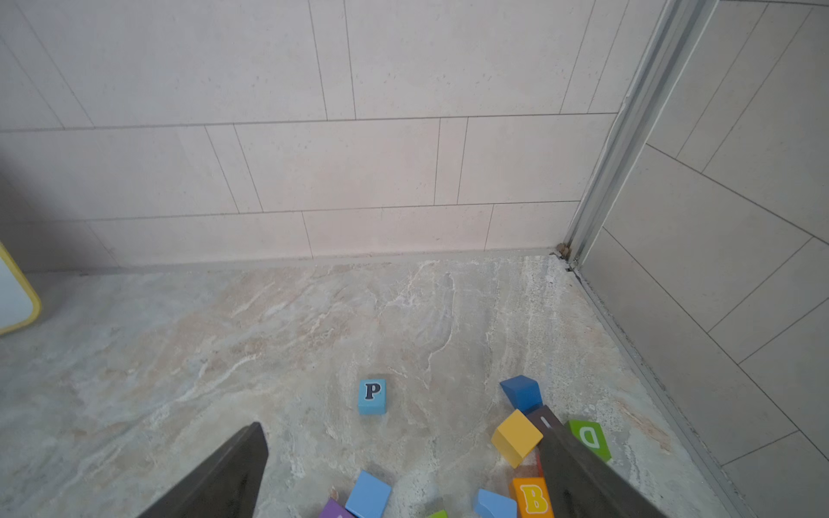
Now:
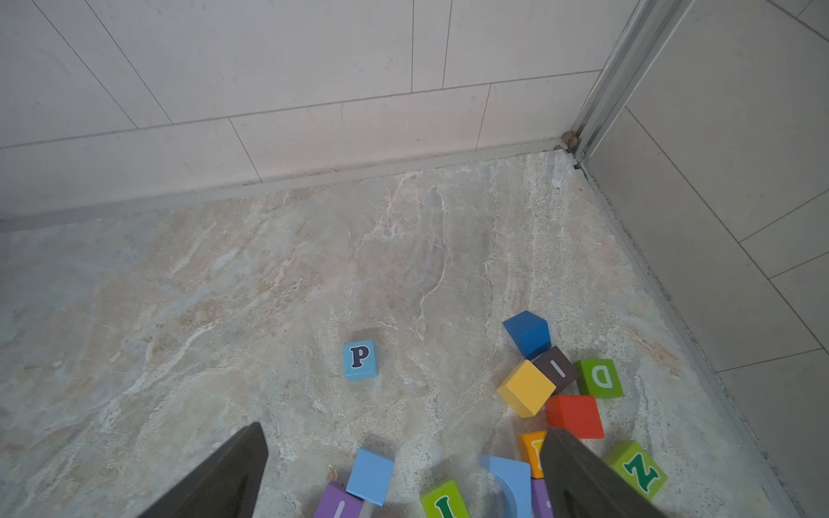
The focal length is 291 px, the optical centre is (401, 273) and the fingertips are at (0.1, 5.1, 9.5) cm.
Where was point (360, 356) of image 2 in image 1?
[373, 391]
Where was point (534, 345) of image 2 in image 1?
[527, 404]
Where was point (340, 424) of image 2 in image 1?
[348, 451]
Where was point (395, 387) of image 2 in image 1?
[399, 425]
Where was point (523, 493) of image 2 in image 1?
out of view
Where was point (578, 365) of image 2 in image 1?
[568, 425]
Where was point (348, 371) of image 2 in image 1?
[360, 402]
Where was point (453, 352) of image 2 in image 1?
[454, 402]
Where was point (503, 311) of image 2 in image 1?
[500, 373]
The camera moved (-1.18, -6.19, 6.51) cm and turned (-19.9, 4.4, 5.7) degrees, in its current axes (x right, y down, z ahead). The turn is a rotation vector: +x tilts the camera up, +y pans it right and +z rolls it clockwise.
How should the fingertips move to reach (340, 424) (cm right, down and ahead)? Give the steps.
Match in image 1: (348, 451)
Lens distortion: small
Corrected for the turn = (348, 451) rotated by (19.9, -4.4, -5.7) degrees = (344, 339)
Disparity in y = 339 - 424 = -85 px
Pixels from centre = 339 - 273 = 66 px
Depth = (focal length * move down - pixels from centre * move ahead) / disparity = (291 * (-6.19) - 66 * 6.51) / (-85) = (-1801.29 - 429.66) / (-85) = -2230.95 / (-85) = 26.2 cm
Right of the camera ≈ -5.4 cm
Down from the camera ≈ 12.6 cm
Offset = (right, down, depth) - fingertips = (-5.4, 12.6, 26.2) - (0.1, 5.1, 9.5) = (-5.5, 7.5, 16.7) cm
Between the fingers? no
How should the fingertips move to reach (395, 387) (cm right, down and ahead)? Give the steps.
Match in image 1: (399, 425)
Lens distortion: small
Corrected for the turn = (399, 425) rotated by (19.9, -4.4, -5.7) degrees = (387, 313)
Disparity in y = 313 - 387 = -74 px
Pixels from centre = 313 - 273 = 40 px
Depth = (focal length * move down - pixels from centre * move ahead) / disparity = (291 * (-6.19) - 40 * 6.51) / (-74) = (-1801.29 - 260.4) / (-74) = -2061.69 / (-74) = 27.9 cm
Right of the camera ≈ -0.5 cm
Down from the camera ≈ 10.1 cm
Offset = (right, down, depth) - fingertips = (-0.5, 10.1, 27.9) - (0.1, 5.1, 9.5) = (-0.6, 5.0, 18.4) cm
Between the fingers? no
